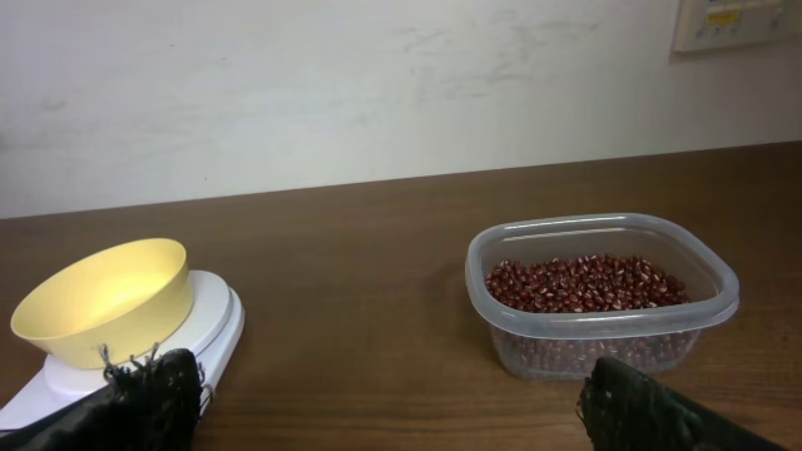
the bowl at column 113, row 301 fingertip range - 0.360m
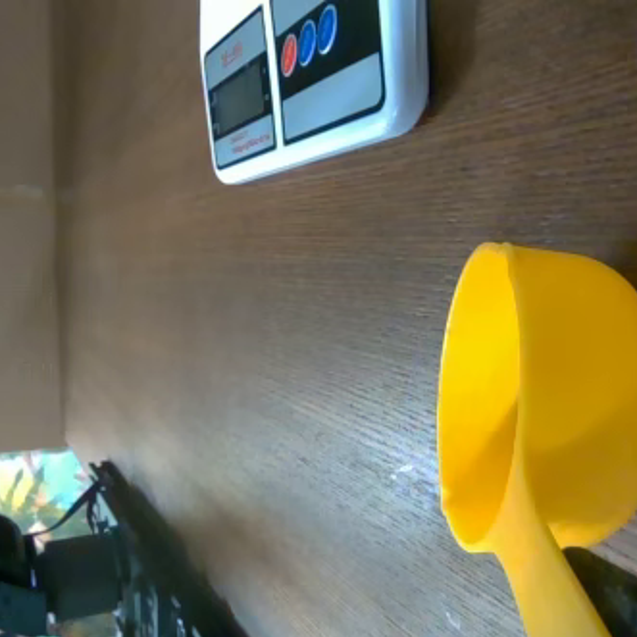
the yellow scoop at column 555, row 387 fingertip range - 0.062m
